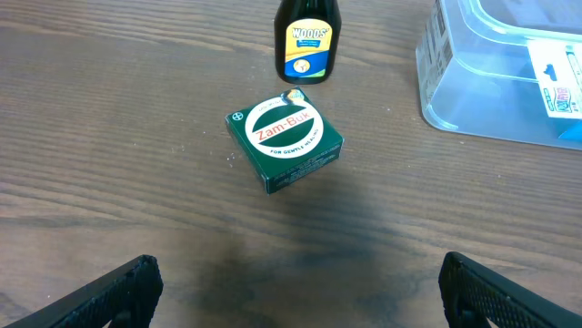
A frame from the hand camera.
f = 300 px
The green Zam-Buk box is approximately 0.063 metres in width.
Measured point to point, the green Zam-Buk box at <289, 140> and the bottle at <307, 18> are 0.093 metres apart.
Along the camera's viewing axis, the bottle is 0.219 metres out.
